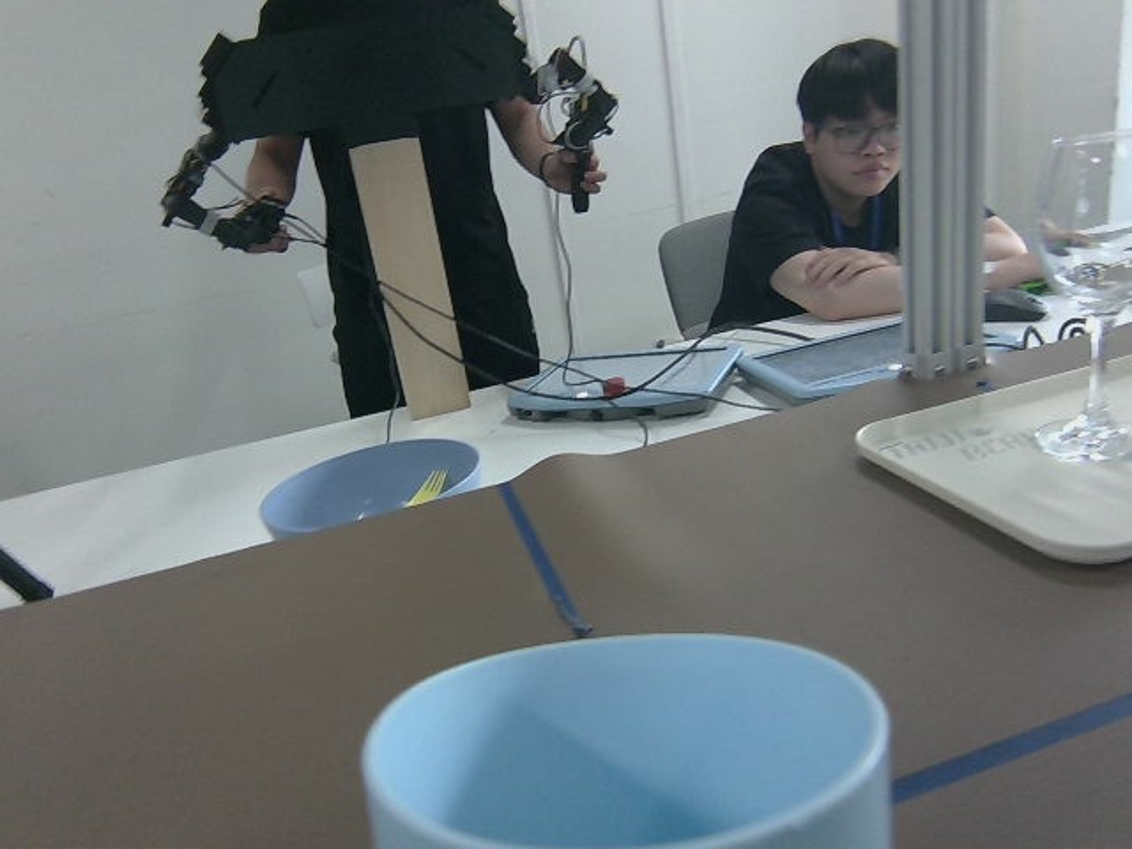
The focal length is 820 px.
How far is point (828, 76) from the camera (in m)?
1.322
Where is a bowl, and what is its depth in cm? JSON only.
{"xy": [372, 481], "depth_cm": 81.2}
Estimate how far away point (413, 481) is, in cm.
81.3
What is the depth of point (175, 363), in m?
2.311
